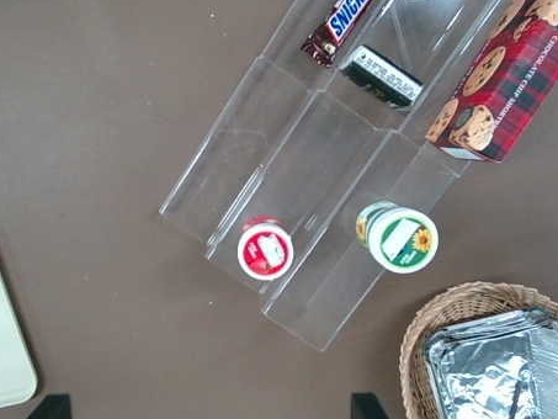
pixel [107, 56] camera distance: 582 mm
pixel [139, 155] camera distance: 602 mm
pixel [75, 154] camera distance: 597 mm
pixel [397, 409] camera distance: 688 mm
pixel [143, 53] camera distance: 584 mm
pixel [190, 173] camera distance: 607 mm
